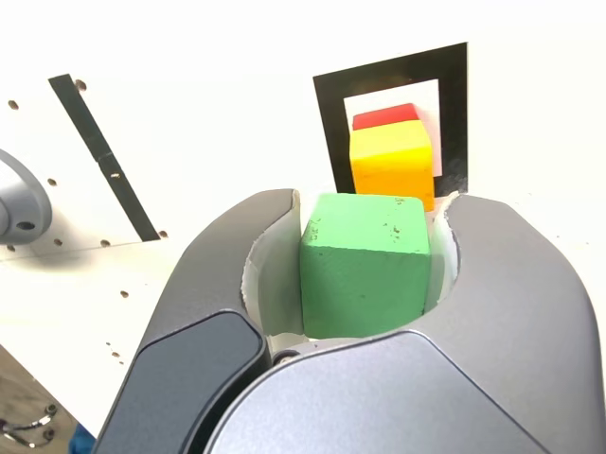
Q1. For this image, is the spot at (69, 277) less than 9 in away from the camera?
A1. no

Q2. Which of these two is further from the camera: the spot at (590, 78), the spot at (499, 306)?
A2. the spot at (590, 78)

Q3. Find the depth of the spot at (126, 366). I need it in inches. Round it.
A3. 19 in

